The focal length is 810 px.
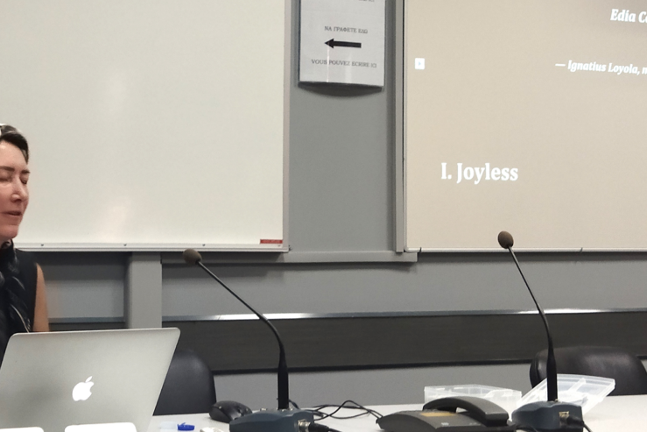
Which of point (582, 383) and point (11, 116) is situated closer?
point (582, 383)

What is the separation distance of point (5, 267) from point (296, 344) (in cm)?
119

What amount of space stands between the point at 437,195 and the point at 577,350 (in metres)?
0.85

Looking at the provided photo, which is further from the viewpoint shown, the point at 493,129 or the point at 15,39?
the point at 493,129

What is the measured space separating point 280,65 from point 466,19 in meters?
0.77

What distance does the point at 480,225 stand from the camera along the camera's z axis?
314 centimetres

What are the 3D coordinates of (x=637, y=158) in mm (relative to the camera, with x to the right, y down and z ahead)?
(1289, -237, 3337)

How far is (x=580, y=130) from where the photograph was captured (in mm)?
3271

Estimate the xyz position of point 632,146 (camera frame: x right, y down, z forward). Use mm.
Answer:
(1266, -283, 3333)

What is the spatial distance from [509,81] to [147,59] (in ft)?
4.61

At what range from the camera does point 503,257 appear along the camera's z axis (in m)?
3.19

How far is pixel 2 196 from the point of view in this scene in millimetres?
1997

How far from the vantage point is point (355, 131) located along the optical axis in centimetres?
305

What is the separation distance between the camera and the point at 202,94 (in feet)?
9.28

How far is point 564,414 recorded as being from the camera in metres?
1.58

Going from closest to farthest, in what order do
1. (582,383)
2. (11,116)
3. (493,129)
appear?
(582,383), (11,116), (493,129)

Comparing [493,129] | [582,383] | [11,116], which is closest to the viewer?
[582,383]

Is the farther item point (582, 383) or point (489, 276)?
point (489, 276)

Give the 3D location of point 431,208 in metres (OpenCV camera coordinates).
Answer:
(0.41, -0.03, 3.08)

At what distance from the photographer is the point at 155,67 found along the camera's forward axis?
2774mm

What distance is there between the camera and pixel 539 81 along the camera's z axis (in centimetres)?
323

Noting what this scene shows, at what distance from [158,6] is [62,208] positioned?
768 millimetres

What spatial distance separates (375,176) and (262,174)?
0.45 m
